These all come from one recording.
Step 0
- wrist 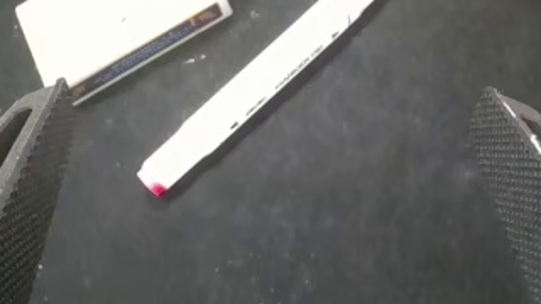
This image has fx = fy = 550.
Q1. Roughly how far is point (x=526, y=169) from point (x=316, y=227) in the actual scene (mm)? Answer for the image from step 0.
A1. 124 mm

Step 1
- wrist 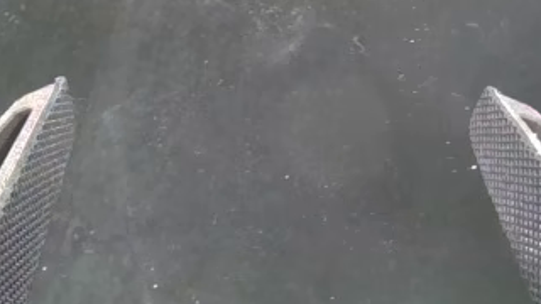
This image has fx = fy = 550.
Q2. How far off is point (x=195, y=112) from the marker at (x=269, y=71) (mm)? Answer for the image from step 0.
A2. 40 mm

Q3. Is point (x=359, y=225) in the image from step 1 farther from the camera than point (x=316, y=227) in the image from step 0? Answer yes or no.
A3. yes

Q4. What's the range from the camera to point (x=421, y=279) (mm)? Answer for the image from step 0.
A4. 207 mm

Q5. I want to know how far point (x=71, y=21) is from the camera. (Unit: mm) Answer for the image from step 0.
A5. 261 mm

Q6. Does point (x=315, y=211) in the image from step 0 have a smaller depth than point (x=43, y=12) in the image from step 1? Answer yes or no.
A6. yes

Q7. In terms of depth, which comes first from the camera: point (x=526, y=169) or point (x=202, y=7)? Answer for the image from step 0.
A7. point (x=526, y=169)

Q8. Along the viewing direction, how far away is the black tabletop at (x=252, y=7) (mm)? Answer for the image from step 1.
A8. 343 mm

